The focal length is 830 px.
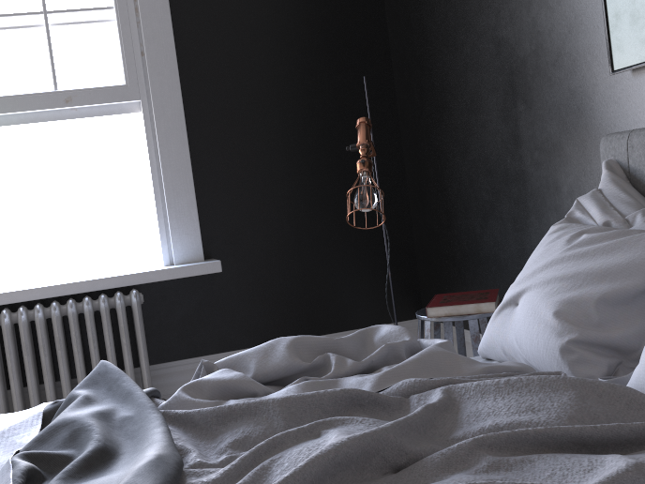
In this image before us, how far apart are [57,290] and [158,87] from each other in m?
1.31

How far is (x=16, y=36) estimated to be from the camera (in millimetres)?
4679

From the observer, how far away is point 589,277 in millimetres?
2398

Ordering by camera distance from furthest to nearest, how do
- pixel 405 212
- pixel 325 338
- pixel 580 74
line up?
pixel 405 212
pixel 580 74
pixel 325 338

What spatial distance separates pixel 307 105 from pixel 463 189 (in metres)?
1.20

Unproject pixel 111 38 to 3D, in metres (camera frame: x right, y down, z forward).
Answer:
(-1.24, -1.19, 4.82)

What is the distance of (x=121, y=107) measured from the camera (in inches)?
192

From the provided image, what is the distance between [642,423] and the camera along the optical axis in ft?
5.21

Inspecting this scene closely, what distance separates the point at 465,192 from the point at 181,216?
1.65 m

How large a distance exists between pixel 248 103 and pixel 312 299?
1.29 m

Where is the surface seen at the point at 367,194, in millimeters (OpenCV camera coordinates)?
(200, -214, 3753)

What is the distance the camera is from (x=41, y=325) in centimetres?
446

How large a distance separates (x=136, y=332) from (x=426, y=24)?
2.41 metres

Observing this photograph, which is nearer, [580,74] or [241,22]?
[580,74]

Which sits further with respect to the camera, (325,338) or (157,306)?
(157,306)

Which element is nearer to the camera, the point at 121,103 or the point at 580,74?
the point at 580,74

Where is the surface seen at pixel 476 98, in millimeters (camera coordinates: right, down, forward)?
(799, -746, 4325)

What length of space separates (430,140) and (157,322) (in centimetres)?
197

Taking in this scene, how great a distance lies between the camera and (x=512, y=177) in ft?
13.4

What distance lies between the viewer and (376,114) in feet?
17.6

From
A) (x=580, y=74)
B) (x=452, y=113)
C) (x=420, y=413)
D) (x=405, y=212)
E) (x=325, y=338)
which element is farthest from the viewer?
(x=405, y=212)

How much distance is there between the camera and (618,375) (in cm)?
230

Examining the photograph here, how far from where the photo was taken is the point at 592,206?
2.82 m
